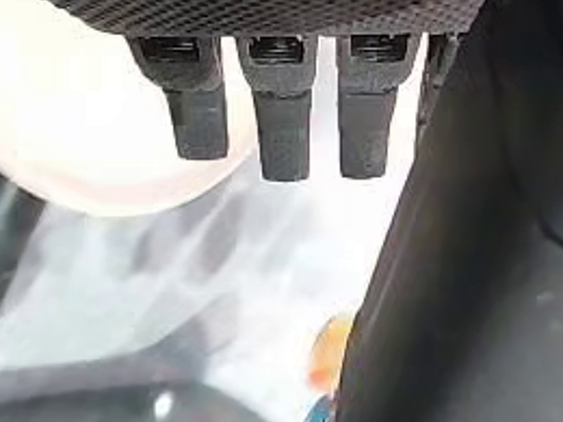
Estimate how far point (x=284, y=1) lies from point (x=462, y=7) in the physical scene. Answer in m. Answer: 0.024 m
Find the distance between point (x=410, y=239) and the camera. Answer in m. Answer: 0.066 m
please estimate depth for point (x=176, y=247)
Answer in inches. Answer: 15.2 in
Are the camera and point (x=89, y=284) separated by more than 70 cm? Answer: No
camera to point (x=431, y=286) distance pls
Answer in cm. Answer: 6.1 cm
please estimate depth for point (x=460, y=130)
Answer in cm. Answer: 6.0 cm
